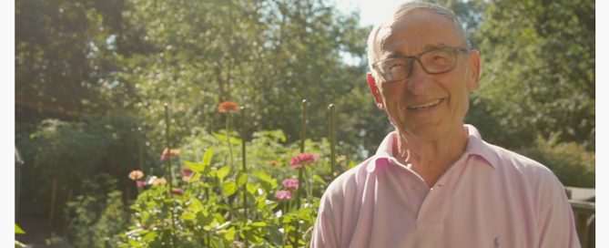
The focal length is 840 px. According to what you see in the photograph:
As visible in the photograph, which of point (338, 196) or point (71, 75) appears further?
point (71, 75)

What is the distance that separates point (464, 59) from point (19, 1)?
43.2 feet

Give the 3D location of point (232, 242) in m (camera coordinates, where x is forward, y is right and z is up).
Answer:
(2.69, -0.23, -0.38)

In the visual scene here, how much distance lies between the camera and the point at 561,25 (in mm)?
13156

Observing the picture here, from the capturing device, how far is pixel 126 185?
31.4 feet

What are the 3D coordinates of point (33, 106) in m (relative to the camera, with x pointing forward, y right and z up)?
(12.97, -4.20, 0.28)

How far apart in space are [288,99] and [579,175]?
3.97m

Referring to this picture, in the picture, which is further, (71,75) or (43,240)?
(71,75)

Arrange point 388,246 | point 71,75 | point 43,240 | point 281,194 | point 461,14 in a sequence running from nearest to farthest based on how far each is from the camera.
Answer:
point 388,246 < point 281,194 < point 43,240 < point 71,75 < point 461,14

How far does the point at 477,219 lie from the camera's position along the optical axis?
121 centimetres

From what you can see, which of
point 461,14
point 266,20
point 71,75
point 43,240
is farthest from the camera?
point 461,14

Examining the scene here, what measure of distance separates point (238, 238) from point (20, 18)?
11.5 m

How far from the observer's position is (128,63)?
13523 millimetres

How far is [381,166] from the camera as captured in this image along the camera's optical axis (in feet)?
4.28

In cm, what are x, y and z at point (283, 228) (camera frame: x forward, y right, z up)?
(258, -6, -32)

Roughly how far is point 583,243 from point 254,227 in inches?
110

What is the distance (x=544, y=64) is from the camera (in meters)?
13.6

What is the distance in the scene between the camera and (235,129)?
8.91 meters

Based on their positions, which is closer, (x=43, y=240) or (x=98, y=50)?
(x=43, y=240)

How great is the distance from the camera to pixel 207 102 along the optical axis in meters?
11.1

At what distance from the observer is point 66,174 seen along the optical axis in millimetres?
9594

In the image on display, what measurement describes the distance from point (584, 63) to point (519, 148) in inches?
121

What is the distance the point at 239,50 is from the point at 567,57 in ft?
17.2
